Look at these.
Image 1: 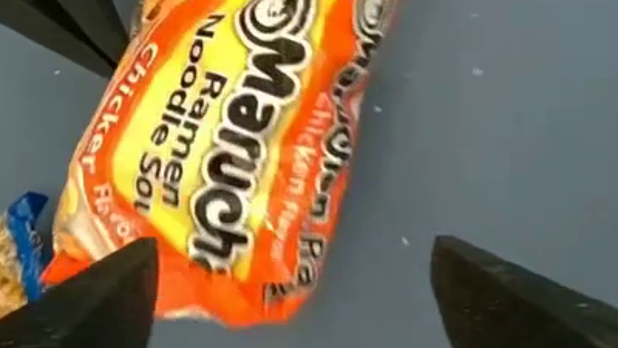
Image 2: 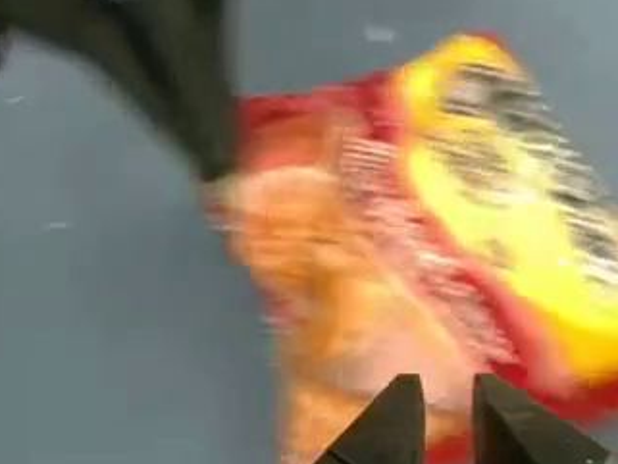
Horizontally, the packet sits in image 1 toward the left.
